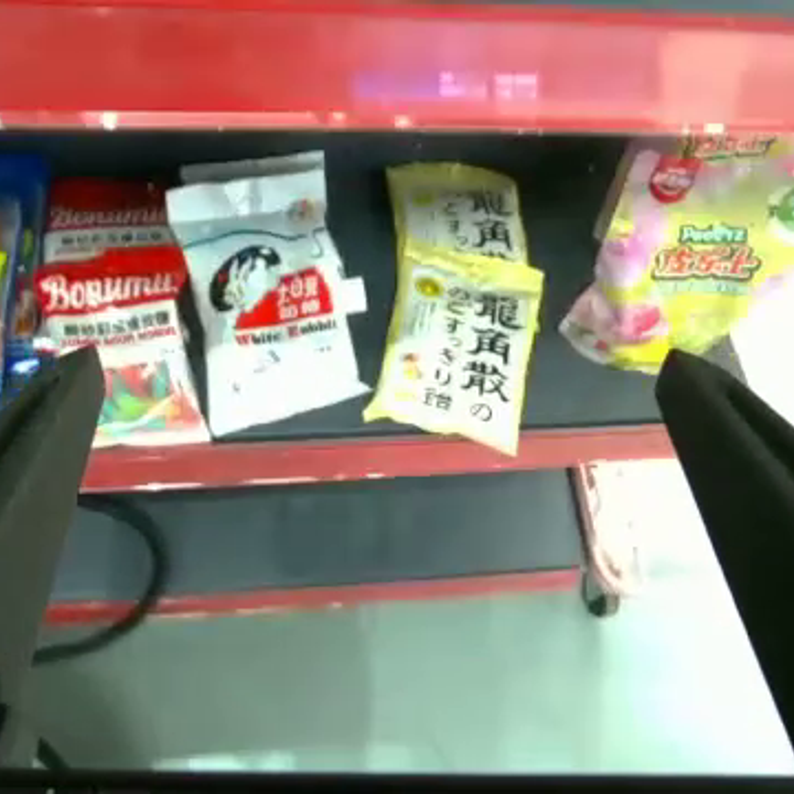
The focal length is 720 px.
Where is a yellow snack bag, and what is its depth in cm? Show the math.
Location: (464, 327)
Edge pixels: (392, 330), (527, 361)
Size in the image = √((527 − 392)² + (361 − 330)²) = 139 px
Real size ≈ 12.2 cm
Distance = focal length × real size / size in the image = 720 × 12.2 / 139 = 63.2 cm
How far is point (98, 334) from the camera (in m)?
0.583
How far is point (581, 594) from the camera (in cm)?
107.5
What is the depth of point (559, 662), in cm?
103.6
